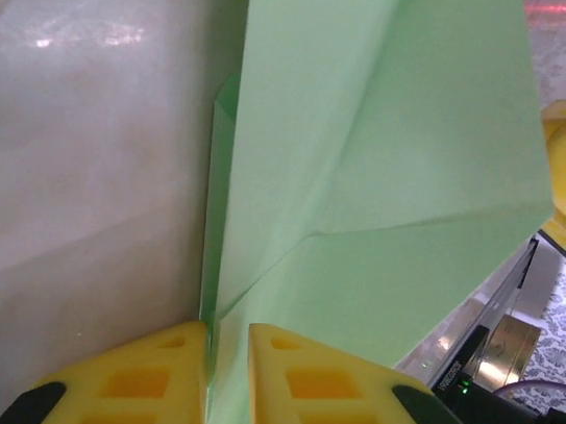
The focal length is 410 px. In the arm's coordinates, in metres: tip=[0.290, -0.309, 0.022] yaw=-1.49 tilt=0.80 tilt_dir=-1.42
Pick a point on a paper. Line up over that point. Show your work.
Paper: pixel (389, 173)
Going straight down, the gripper lands at: (223, 338)
Error right in the picture: about 0.055 m
Error up in the picture: about 0.030 m
Picture right, in the arm's axes = (cos(yaw), sin(yaw)) = (cos(-1.49), sin(-1.49)) = (0.081, -0.997)
Picture up, in the arm's axes = (-sin(yaw), cos(yaw)) = (0.997, 0.081)
Move = error right * picture right + error up * picture up = 0.055 * (0.081, -0.997) + 0.030 * (0.997, 0.081) = (0.034, -0.052) m
Goal = tip + move = (0.290, -0.309) + (0.034, -0.052) = (0.324, -0.361) m
Length of the move = sqrt(0.034^2 + (-0.052)^2) = 0.062 m
Lined up before moving (within 0.02 m)? 0.062 >= 0.02, so no
